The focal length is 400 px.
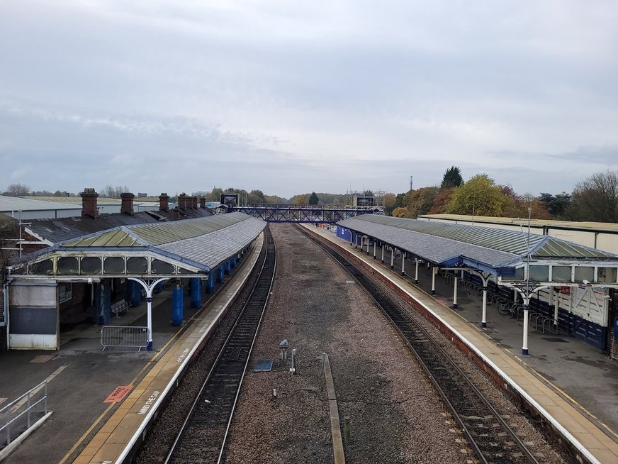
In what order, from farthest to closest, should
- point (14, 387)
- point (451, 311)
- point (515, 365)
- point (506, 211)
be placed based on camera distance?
point (506, 211) → point (451, 311) → point (515, 365) → point (14, 387)

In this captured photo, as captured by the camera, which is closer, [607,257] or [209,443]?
[209,443]

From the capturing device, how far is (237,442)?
9.92 metres

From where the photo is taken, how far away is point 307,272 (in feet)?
120

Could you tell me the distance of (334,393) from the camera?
1238 cm

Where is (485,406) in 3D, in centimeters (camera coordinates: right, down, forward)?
(515, 511, 1175)

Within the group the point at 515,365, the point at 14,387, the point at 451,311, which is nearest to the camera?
the point at 14,387

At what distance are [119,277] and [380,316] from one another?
13049 millimetres

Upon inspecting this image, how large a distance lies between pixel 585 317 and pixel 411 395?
9.66m

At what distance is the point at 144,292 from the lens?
24.2 meters

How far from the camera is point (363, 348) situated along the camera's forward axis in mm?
16578

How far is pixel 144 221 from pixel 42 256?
56.1 ft

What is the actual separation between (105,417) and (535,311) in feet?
63.9

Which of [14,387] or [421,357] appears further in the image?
[421,357]

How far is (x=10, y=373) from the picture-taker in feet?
42.5

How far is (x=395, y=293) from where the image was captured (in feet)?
91.2

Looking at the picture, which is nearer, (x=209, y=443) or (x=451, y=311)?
(x=209, y=443)

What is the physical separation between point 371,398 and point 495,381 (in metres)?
4.48

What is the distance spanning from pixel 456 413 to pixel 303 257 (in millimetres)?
35800

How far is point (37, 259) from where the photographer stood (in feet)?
48.5

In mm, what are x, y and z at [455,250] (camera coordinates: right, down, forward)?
(8127, 1043, 22312)

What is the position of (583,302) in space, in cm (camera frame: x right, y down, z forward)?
(1166, 299, 1706)

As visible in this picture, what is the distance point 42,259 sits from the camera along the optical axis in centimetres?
1484
